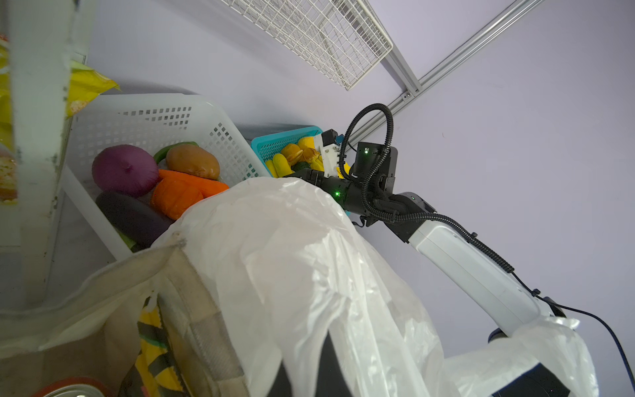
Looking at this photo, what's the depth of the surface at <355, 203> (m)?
~0.404 meters
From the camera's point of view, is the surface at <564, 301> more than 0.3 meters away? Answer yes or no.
yes
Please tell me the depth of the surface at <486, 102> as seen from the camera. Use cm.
~60.0 centimeters
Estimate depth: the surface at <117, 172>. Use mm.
~303 millimeters
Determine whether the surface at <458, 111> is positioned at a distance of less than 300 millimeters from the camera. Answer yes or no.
no
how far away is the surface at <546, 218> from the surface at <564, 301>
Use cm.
~17.5 centimeters
